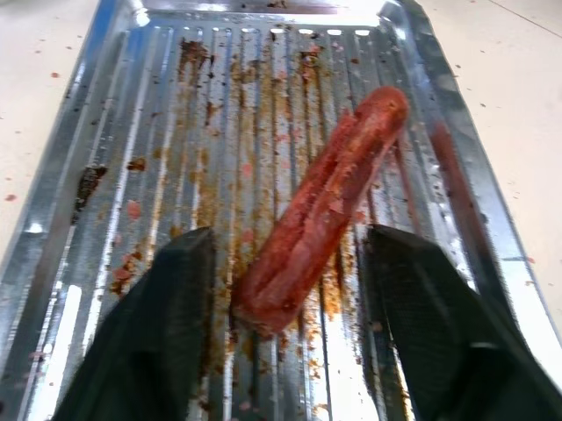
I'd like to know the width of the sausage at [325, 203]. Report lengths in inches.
0.7 in.
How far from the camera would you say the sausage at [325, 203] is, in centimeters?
9.6 cm.
